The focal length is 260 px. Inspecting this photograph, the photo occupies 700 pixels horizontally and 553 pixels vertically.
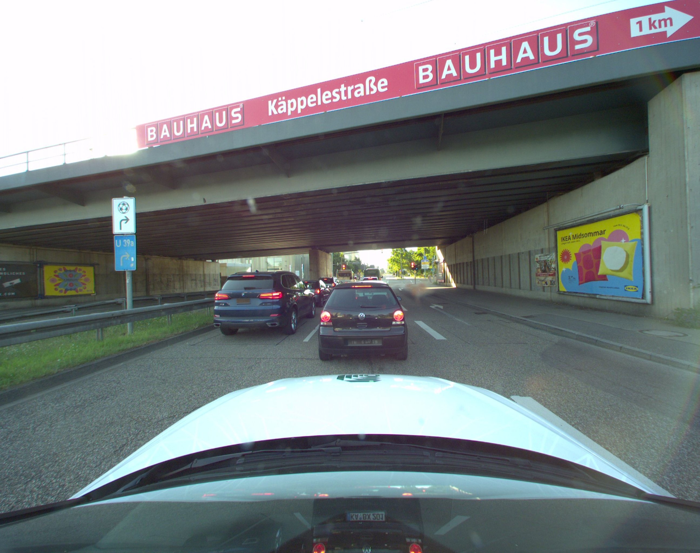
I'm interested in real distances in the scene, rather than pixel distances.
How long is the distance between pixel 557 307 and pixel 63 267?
34789 millimetres

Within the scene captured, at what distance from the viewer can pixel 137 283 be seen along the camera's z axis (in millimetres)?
29006

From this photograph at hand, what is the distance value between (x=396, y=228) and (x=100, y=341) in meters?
17.5

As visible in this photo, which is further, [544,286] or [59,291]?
[59,291]

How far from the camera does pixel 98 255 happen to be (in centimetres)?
2511

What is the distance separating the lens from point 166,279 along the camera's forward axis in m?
32.9

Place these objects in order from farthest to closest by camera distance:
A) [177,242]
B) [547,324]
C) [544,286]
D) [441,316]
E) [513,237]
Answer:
[177,242]
[513,237]
[544,286]
[441,316]
[547,324]

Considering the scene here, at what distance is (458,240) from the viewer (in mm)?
26867

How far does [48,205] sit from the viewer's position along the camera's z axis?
1494cm

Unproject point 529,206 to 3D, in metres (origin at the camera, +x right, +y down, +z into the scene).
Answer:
(9.68, -3.73, 14.53)

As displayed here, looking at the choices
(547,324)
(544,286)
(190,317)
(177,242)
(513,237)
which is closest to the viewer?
(547,324)

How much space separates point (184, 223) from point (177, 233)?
3.45m

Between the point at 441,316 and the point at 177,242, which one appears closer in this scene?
the point at 441,316

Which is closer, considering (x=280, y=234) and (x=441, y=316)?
(x=441, y=316)

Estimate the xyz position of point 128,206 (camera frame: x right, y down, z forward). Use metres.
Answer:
(-5.84, -1.75, 6.77)

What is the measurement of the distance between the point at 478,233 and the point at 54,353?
22225mm

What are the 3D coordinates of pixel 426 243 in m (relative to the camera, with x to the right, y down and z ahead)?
(8.45, -3.71, 30.96)

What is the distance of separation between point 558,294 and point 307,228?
14.7m

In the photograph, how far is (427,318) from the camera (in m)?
9.60

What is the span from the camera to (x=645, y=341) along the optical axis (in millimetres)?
5276

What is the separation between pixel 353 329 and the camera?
4.49 metres

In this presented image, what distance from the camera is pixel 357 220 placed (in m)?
16.5

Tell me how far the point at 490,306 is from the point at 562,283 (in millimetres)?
2936
